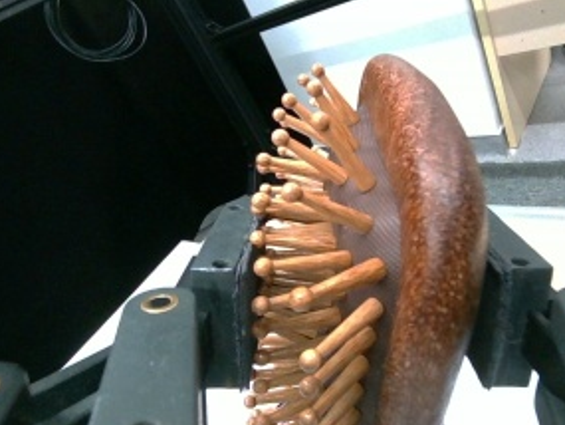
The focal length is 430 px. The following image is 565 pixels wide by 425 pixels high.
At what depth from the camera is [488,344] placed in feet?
0.27

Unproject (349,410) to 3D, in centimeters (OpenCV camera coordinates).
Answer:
(1.4, 4.0, 8.8)

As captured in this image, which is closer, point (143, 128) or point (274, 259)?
point (274, 259)

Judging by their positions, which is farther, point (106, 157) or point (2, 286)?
point (106, 157)

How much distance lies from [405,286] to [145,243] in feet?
4.78

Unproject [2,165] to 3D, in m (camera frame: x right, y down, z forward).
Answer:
(-0.714, -0.121, 1.148)

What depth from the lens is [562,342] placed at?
0.218 feet

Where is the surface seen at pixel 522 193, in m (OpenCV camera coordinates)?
(0.692, -0.054, 1.191)

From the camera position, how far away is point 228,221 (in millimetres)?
101

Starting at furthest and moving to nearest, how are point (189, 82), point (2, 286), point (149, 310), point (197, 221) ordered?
point (197, 221)
point (189, 82)
point (2, 286)
point (149, 310)

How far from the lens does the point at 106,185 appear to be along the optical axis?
134.0 centimetres

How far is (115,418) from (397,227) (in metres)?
0.05

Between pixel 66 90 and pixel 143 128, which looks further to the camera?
pixel 143 128

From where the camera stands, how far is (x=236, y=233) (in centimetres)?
9.3

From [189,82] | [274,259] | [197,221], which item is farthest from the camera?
[197,221]

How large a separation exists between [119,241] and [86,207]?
0.15 m

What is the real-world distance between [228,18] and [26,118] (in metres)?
0.61

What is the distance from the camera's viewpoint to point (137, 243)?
1428mm

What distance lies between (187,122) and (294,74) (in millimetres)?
444

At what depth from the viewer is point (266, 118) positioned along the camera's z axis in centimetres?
145.7

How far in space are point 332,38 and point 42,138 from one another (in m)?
0.92

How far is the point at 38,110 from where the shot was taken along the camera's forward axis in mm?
1195

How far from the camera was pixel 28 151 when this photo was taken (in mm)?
1186
